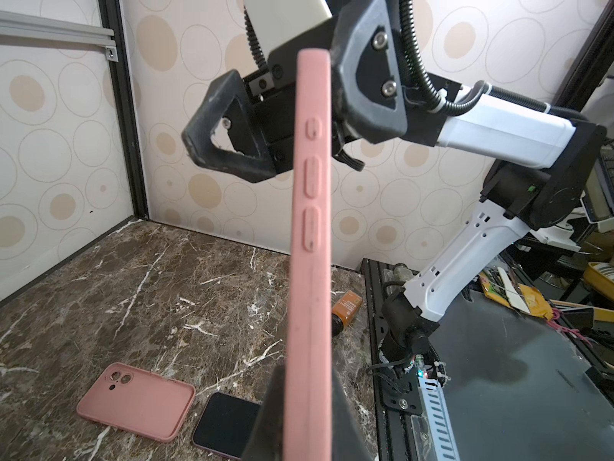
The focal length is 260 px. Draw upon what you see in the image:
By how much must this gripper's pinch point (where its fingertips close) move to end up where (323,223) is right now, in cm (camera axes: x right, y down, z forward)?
(0.7, -5.3, -2.5)

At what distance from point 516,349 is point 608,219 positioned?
1.060 ft

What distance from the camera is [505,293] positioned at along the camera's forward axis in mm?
770

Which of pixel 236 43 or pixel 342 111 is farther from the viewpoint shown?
pixel 236 43

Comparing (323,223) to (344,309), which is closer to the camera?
(323,223)

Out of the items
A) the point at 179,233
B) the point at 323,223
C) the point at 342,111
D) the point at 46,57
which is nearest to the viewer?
the point at 323,223

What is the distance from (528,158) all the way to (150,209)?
0.938 meters

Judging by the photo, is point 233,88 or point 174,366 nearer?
point 233,88

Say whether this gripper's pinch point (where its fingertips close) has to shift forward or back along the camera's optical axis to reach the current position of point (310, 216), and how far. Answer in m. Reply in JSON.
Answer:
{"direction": "back", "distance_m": 0.025}

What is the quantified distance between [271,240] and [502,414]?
0.653 metres

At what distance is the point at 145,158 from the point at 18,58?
0.320 m

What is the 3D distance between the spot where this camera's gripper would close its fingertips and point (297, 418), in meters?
0.038

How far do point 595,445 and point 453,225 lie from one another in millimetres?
462

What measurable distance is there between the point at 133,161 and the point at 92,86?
0.629ft

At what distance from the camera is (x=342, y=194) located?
724 millimetres

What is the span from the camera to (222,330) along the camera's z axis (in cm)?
51.5

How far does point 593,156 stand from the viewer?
1.019 feet

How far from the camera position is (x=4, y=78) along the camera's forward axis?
1.447ft

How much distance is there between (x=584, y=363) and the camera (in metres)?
0.616

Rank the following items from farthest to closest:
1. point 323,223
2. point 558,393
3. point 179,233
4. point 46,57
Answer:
point 179,233 > point 558,393 > point 46,57 > point 323,223

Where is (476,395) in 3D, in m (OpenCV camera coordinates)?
(0.323, 0.295, 0.497)

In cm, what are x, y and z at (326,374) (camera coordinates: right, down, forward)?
(0.5, 3.1, 6.0)

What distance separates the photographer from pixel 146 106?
2.254 ft

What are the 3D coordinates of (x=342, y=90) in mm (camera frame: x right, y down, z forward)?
(13, -49, 96)

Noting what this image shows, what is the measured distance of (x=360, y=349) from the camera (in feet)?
1.761

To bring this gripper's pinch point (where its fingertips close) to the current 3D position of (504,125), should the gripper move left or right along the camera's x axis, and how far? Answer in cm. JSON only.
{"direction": "right", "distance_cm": 21.8}

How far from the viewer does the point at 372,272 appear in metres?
0.748
